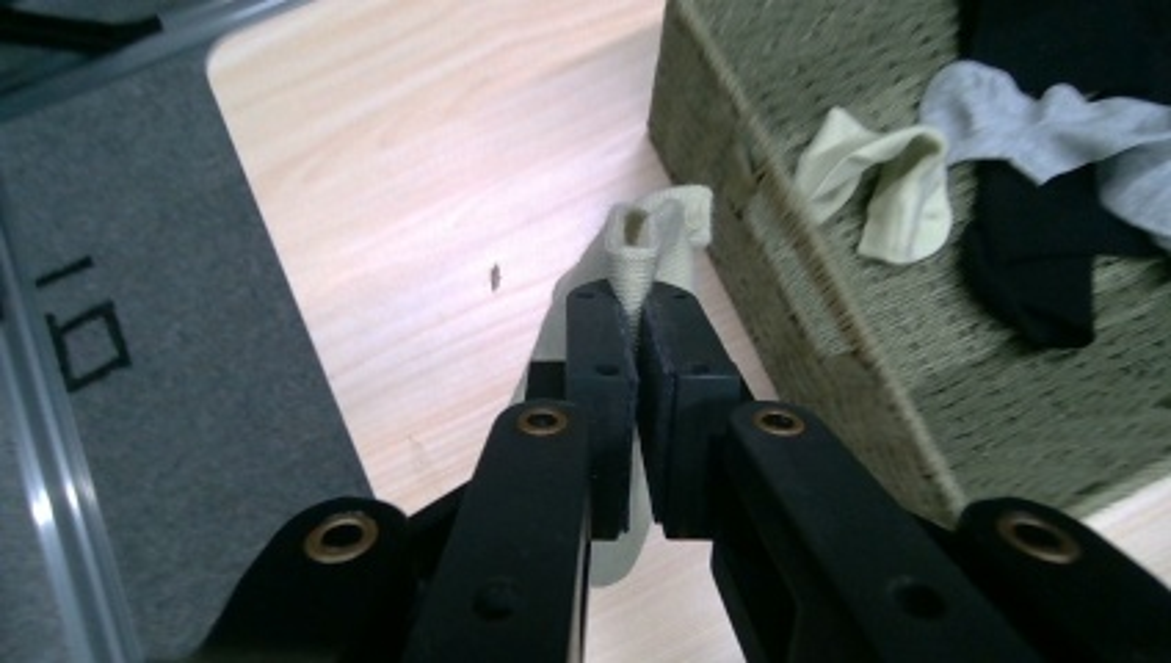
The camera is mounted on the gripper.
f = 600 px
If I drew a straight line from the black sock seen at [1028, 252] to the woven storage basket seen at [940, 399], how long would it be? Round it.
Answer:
10cm
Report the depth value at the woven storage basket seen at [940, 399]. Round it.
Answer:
34cm
